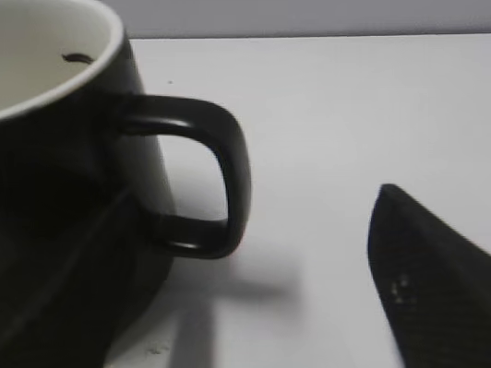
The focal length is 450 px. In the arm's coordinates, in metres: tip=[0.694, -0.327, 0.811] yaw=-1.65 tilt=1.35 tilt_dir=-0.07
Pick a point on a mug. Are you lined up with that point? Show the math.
Mug: at (46, 175)
Spot straight below the gripper: (259, 311)
Error right in the image: about -0.045 m
Error up in the image: about -0.008 m (measured parallel to the ground, though from here the point appears above the landing spot)
Image right, in the arm's axes = (cos(yaw), sin(yaw)) = (cos(-1.65), sin(-1.65)) = (-0.079, -0.997)
Image up, in the arm's axes = (-sin(yaw), cos(yaw)) = (0.997, -0.079)
Move = error right * image right + error up * image up = -0.045 * (-0.079, -0.997) + (-0.008) * (0.997, -0.079) = (-0.004, 0.045) m
Goal = tip + move = (0.694, -0.327) + (-0.004, 0.045) = (0.690, -0.282) m
Distance to move = sqrt((-0.004)^2 + 0.045^2) = 0.045 m
Lined up (within 0.02 m)? 0.045 >= 0.02, so no
